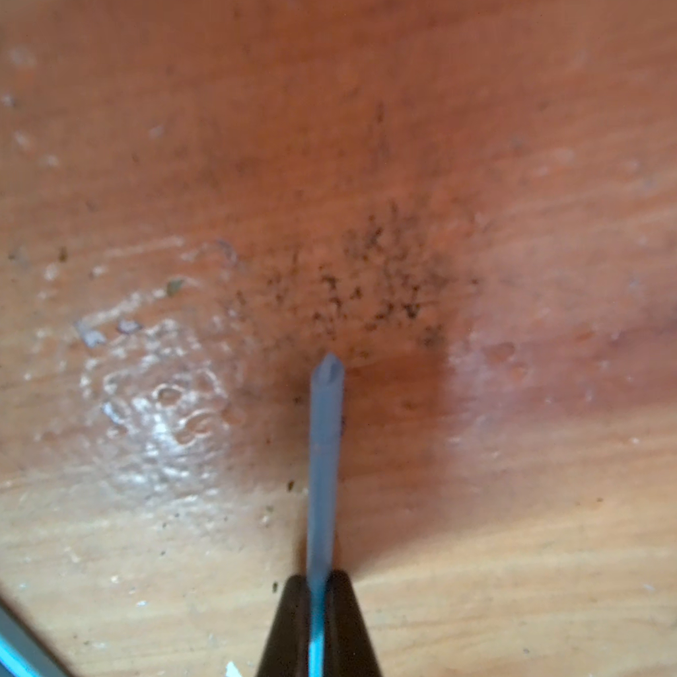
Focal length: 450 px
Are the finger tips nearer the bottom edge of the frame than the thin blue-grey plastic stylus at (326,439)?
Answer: Yes
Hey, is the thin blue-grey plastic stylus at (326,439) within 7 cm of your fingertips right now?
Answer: Yes
